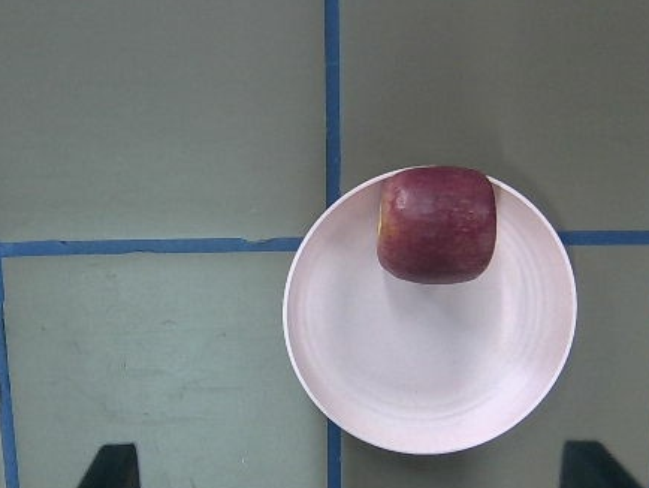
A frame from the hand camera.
How far must I push the gripper forward so the fingertips line up with the apple (metres)?
Answer: ~0.263 m
Please give the horizontal and the vertical move that line up the jaws with the apple. Use metres.
Answer: Right by 0.063 m / up by 0.025 m
